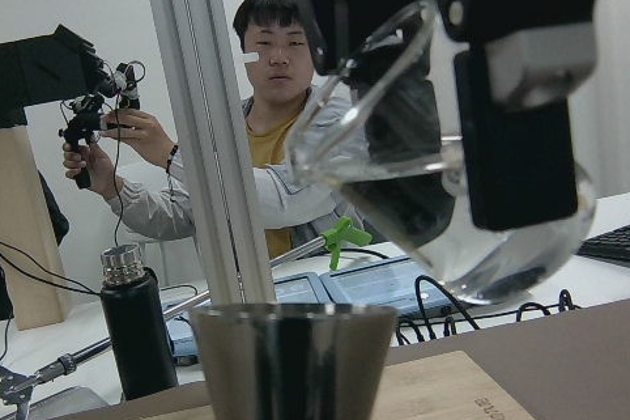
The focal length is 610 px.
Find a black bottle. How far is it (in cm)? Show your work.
Position in the image: (135, 321)
Edge pixels: (107, 326), (160, 314)
Apparent size = √((160 − 107)² + (326 − 314)²) = 54 px
True size ≈ 6.6 cm
Distance from the camera = focal length × true size ÷ apparent size = 610 × 6.6 ÷ 54 = 74.6 cm
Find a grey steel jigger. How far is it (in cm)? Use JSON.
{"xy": [292, 370], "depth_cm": 11.4}
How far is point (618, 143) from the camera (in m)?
2.188
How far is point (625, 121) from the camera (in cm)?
215.2
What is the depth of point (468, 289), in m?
0.168
